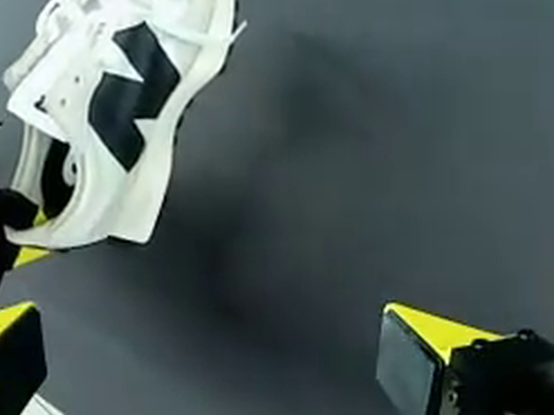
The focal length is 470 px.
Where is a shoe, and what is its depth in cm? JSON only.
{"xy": [131, 39], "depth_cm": 30.1}
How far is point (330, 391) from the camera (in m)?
0.41
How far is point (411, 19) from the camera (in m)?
0.46
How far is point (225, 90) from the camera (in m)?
0.55
